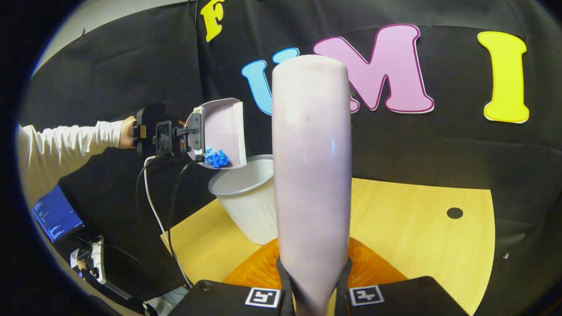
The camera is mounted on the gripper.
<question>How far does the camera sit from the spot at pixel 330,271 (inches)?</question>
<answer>Approx. 3.4 in.</answer>
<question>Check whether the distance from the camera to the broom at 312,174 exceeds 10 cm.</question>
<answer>No.</answer>
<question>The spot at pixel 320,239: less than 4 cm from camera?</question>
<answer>No.</answer>
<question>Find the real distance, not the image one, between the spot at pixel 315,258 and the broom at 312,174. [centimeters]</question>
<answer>Approx. 5.0 cm.</answer>
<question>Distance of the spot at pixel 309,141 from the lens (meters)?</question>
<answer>Approx. 0.083 m.</answer>
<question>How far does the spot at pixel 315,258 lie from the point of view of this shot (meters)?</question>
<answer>Approx. 0.087 m.</answer>
